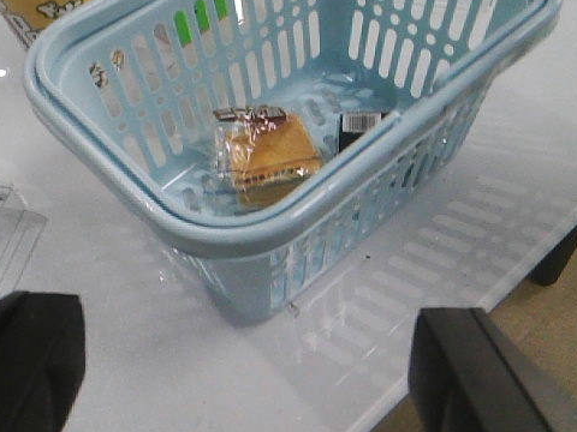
closer: the point at x=277, y=277 or the point at x=474, y=87: The point at x=474, y=87
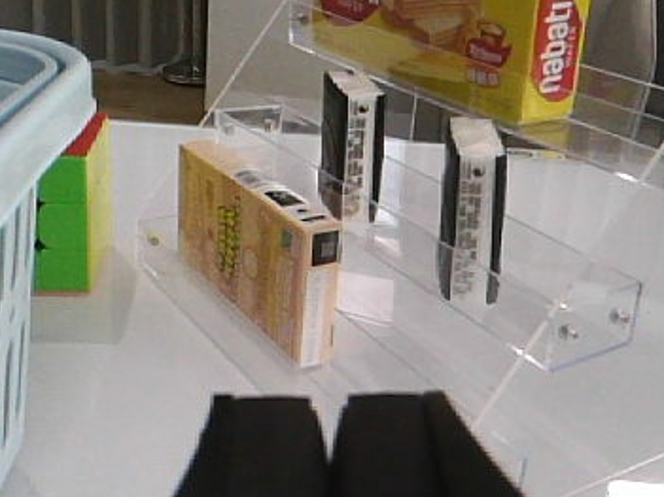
closer: the point at x=333, y=239 or the point at x=173, y=167: The point at x=333, y=239
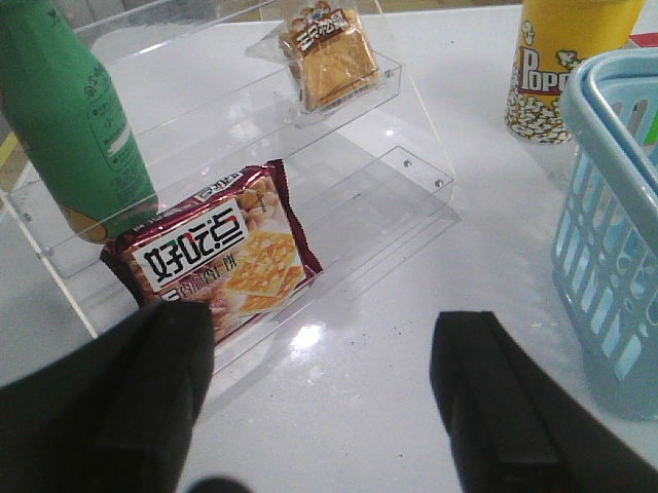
closer: the point at x=434, y=316 or the point at x=122, y=77: The point at x=434, y=316
